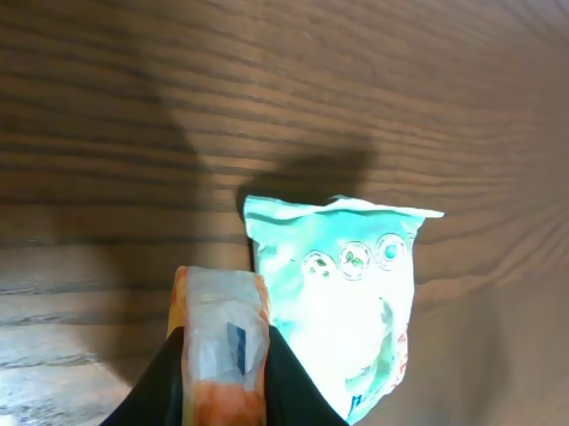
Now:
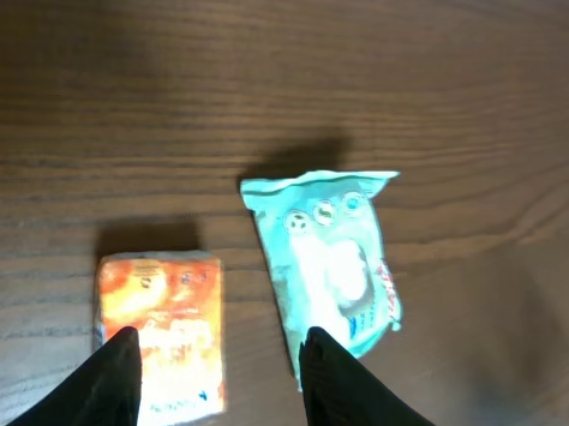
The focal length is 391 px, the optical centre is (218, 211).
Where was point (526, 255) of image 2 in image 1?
[499, 296]
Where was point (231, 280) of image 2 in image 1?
hidden
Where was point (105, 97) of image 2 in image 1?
[56, 35]
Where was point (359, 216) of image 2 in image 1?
[396, 269]
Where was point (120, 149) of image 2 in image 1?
[72, 127]
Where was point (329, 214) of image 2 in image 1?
[360, 262]
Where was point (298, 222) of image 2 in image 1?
[319, 269]
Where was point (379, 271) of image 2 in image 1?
[401, 338]
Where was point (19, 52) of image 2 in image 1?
out of view
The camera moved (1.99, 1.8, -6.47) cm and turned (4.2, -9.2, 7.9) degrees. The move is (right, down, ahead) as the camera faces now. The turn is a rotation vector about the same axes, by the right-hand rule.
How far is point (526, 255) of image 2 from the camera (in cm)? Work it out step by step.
In image 1: (499, 296)
Lens distortion: small
Without the rotation = (499, 296) rotated by (-4.2, 9.2, -7.9) degrees = (627, 291)
Shift in x = 627 - 526 = 101 px
Pixels from centre = 627 - 218 = 409 px
Depth = (focal length · move right - pixels from centre · move ahead) / shift = (391 · 1.99 - 409 · (-6.47)) / 101 = (778.09 - (-2646.23)) / 101 = 3424.32 / 101 = 33.9 cm
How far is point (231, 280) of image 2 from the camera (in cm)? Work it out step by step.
In image 1: hidden, so can't triangulate
Depth ≈ 20.9 cm
